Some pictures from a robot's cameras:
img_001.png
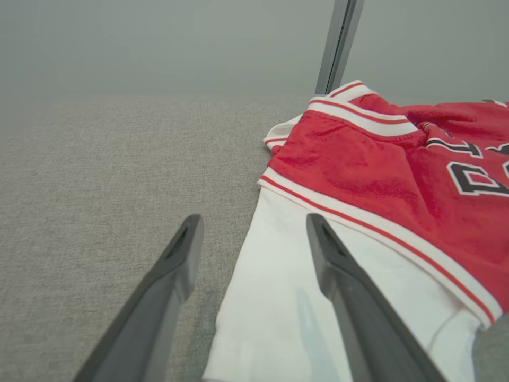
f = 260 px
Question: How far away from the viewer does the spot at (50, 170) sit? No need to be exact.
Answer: 8 inches

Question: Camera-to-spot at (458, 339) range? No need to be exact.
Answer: 5 inches

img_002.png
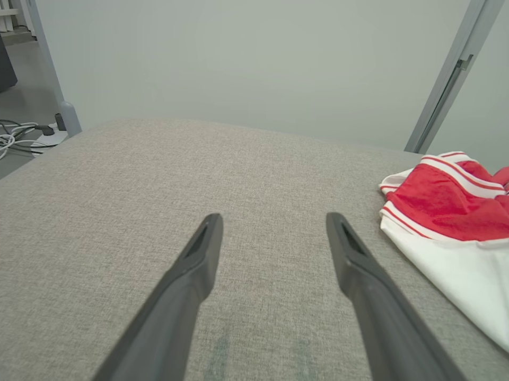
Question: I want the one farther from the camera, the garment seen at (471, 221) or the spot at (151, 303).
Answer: the garment seen at (471, 221)

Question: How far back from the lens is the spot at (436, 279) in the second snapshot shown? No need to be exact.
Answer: 7 inches

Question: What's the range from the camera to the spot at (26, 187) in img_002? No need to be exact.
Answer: 11 inches

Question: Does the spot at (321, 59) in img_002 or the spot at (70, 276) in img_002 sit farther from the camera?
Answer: the spot at (321, 59) in img_002

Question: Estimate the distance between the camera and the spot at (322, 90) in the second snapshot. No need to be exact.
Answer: 25 inches

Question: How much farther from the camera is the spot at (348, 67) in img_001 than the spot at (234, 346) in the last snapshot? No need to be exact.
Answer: 20 inches

